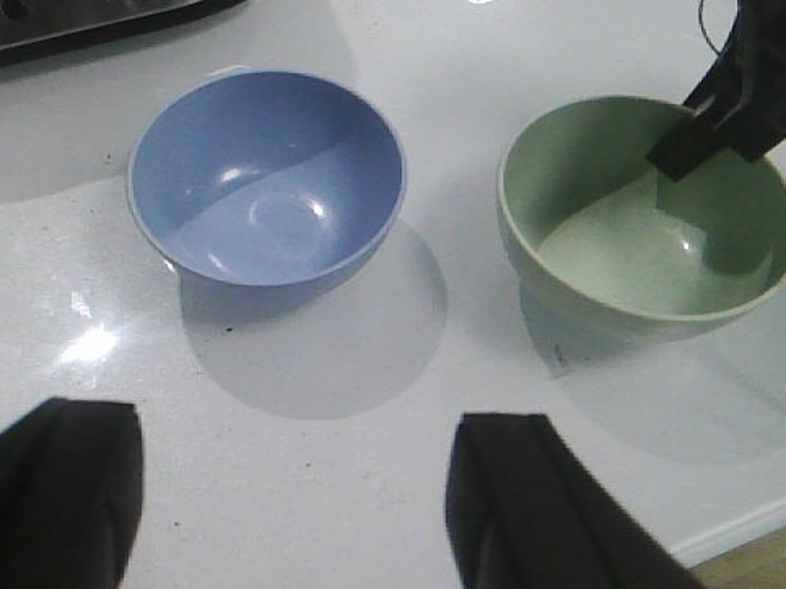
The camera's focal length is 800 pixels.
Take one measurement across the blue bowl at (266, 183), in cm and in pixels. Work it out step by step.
True span ≈ 13.2 cm
Edges: (127, 178), (404, 178)
Apparent span = 404 − 127 = 277 px
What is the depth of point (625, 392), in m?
0.377
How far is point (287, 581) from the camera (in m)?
0.334
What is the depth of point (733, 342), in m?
0.390
